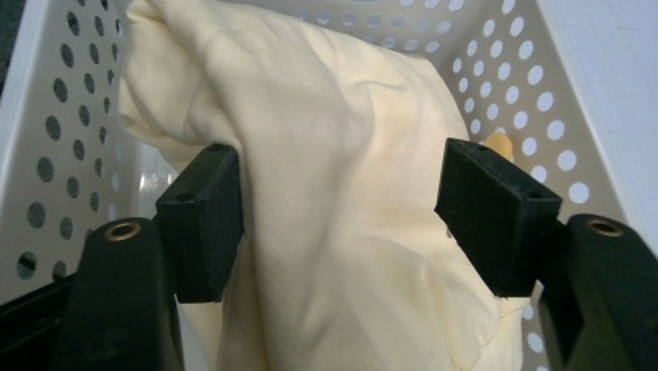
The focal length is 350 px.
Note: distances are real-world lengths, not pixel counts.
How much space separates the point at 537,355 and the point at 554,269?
0.12 meters

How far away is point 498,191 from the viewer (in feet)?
0.28

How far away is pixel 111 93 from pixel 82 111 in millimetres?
28

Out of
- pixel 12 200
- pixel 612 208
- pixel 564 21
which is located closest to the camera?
pixel 12 200

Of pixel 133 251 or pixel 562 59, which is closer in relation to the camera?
pixel 133 251

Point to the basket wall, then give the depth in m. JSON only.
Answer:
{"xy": [60, 115], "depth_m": 0.116}

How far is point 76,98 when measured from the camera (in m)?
0.13

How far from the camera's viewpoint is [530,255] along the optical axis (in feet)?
0.26

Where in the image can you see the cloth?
(340, 194)

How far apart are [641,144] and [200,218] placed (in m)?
0.32

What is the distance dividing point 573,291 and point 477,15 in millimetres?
182

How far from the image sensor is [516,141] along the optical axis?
17.6cm

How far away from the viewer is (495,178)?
8.5 cm

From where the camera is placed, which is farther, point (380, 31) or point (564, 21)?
point (564, 21)

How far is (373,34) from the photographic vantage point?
207 millimetres

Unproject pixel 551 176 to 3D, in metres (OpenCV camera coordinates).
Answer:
(0.101, -0.004, 0.157)

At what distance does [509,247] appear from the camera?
0.08 m

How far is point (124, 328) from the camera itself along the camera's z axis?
0.05 metres

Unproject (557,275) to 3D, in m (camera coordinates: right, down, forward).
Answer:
(0.049, 0.019, 0.073)
